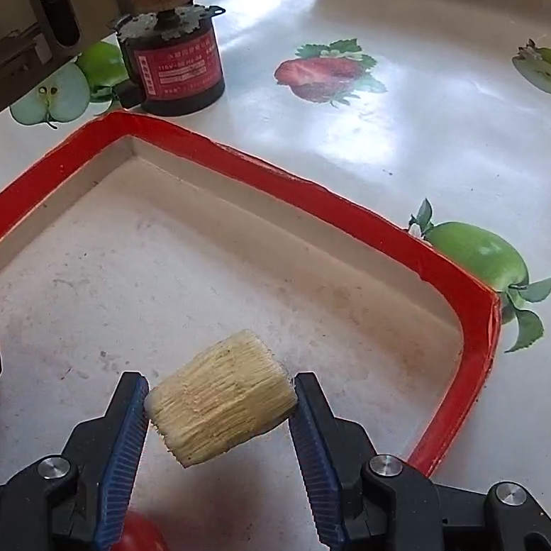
Tell me the distance between the camera and the beige corn-cob chunk located at (233, 390).
Options: 7.4 cm | 5.0 cm | 11.1 cm | 16.5 cm
Answer: 11.1 cm
Would you mind estimating how wide the beige corn-cob chunk located at (233, 390) is?
Options: 3.6 cm | 10.1 cm | 7.2 cm | 5.1 cm
Answer: 3.6 cm
